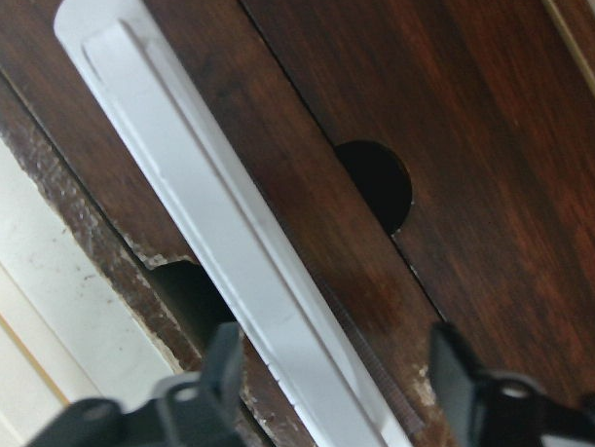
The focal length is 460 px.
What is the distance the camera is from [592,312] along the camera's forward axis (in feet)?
0.592

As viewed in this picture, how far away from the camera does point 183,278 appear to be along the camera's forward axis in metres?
0.163

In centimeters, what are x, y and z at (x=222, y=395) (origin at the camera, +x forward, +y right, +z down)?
(11.5, -1.9, 4.3)

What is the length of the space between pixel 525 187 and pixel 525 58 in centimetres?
4.8

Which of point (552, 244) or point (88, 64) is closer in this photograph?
point (88, 64)

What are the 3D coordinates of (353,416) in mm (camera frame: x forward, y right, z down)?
(138, 17, 58)

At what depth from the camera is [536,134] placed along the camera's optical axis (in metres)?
0.171

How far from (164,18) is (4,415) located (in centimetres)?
15.2

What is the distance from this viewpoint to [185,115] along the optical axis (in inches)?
4.99

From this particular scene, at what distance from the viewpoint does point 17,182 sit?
0.158 metres

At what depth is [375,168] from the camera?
166mm

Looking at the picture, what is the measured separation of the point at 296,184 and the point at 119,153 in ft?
0.201

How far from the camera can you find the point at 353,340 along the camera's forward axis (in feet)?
0.553

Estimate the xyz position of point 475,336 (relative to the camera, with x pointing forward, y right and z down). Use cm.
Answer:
(17.6, 6.9, 4.4)

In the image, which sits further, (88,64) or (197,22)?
(197,22)

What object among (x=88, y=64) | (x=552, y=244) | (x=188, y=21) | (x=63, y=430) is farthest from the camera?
(x=552, y=244)

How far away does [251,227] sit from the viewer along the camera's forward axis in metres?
0.131

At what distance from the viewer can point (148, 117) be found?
0.406 ft

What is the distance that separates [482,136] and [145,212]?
0.411ft

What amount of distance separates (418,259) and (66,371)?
135 millimetres

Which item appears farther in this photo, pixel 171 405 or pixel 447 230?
pixel 447 230

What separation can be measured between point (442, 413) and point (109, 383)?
12.6cm

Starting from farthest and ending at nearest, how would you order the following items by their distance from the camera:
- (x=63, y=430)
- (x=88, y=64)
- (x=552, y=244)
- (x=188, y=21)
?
(x=552, y=244), (x=188, y=21), (x=88, y=64), (x=63, y=430)
